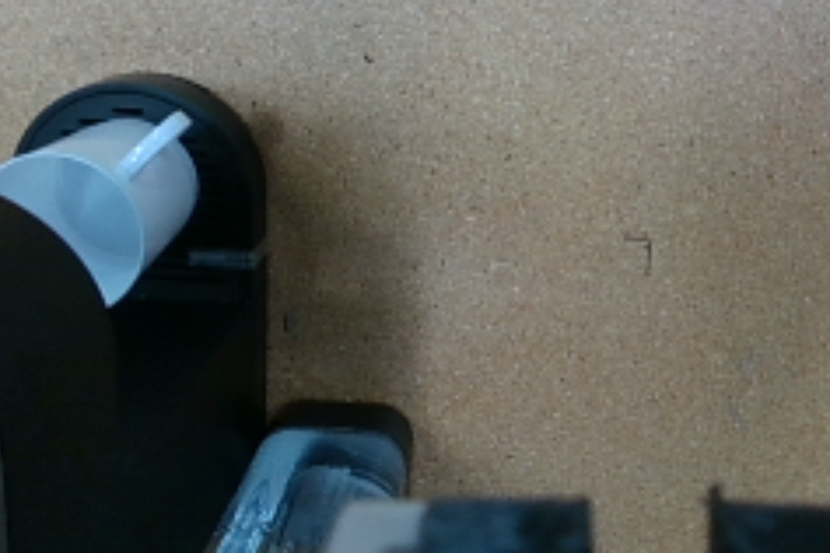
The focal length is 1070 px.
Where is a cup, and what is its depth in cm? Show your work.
Location: (113, 187)
Edge pixels: (70, 138), (172, 234)
Apparent size = sqrt((172 - 70)^2 + (234 - 138)^2) = 140 px
Physical size ≈ 6.1 cm
Depth = focal length * physical size / apparent size = 1070 * 6.1 / 140 = 46.6 cm
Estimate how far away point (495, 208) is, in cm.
55.5
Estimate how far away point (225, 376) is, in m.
0.51
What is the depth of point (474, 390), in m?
0.58
